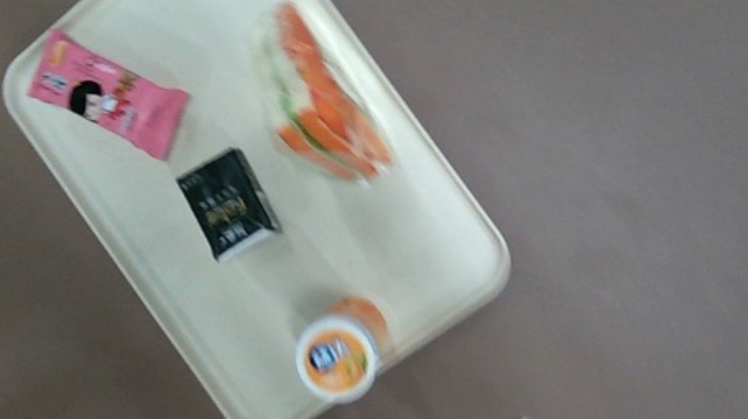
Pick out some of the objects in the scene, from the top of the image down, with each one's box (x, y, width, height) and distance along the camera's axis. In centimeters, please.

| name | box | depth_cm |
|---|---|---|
| pink snack packet | [28, 30, 161, 129] | 48.6 |
| black small box | [178, 148, 101, 115] | 48.3 |
| orange bottle | [296, 297, 94, 106] | 42.4 |

